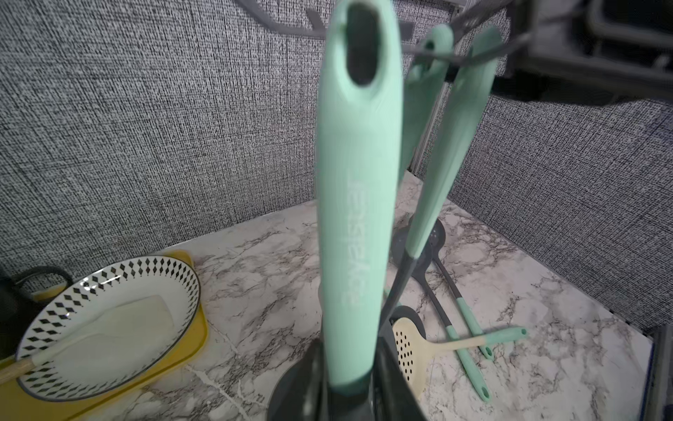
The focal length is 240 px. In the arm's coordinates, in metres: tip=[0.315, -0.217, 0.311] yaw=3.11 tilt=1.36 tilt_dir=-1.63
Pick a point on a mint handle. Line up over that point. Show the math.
Mint handle: pixel (357, 218)
Going straight down, the gripper lands at: (344, 347)
Gap right in the image ≈ -0.007 m (measured parallel to the ground, though from here the point appears right of the landing spot)
Gap up in the image ≈ -0.002 m
Image right, in the arm's axes = (cos(yaw), sin(yaw)) = (cos(3.11), sin(3.11)) = (-1.000, 0.032)
Image up, in the arm's axes = (-sin(yaw), cos(yaw)) = (-0.032, -1.000)
Move = gap right × image right + gap up × image up = -0.007 × (-1.000, 0.032) + (-0.002) × (-0.032, -1.000) = (0.007, 0.002) m
Goal = tip + move = (0.315, -0.217) + (0.007, 0.002) = (0.322, -0.215) m
Distance to move = √(0.007² + 0.002²) = 0.007 m
Lined up to begin with (within 0.02 m)? 0.007 < 0.02, so yes
